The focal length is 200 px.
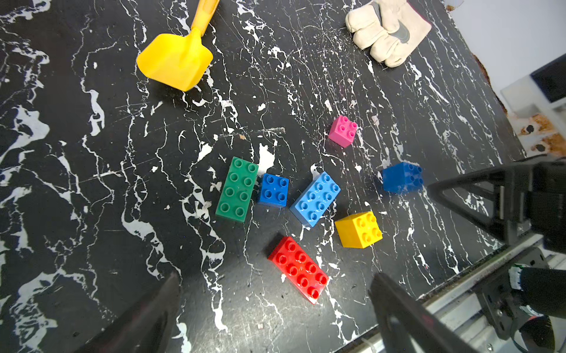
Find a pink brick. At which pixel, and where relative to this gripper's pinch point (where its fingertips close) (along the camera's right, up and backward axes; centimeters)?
[342,130], offset (9.5, 10.8, -18.7)

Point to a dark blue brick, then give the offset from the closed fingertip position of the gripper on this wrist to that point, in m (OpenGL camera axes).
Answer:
[273,189], offset (-0.004, 0.032, -0.133)

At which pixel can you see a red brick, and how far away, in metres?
[298,269], 0.212 metres

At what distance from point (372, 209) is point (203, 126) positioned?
0.26m

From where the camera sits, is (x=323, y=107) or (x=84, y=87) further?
(x=323, y=107)

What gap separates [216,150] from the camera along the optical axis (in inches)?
9.46

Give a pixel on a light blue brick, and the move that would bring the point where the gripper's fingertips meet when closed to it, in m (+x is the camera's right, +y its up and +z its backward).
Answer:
[315, 198], offset (0.046, 0.021, -0.143)

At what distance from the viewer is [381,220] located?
0.938 ft

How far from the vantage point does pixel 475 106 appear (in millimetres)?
454

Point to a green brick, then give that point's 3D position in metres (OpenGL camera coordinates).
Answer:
(238, 189), at (-0.042, -0.017, -0.215)

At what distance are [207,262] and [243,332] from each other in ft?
0.24

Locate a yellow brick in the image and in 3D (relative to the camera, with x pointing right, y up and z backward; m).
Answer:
[359,228], at (0.096, -0.061, -0.228)

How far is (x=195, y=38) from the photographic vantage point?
0.865ft

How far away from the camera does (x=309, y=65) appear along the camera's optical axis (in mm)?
326

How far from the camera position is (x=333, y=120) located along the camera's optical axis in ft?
1.01

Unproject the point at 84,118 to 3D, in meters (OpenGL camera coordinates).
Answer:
(-0.202, 0.054, -0.206)

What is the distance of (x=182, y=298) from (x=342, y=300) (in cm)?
17.9

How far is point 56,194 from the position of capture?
18.2 centimetres

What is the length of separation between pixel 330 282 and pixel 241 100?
0.812 ft

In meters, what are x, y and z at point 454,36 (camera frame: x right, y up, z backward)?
(0.470, 0.336, -0.518)

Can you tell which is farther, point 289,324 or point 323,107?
point 323,107

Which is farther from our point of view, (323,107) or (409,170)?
(323,107)

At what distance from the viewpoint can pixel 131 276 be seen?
18.3 centimetres
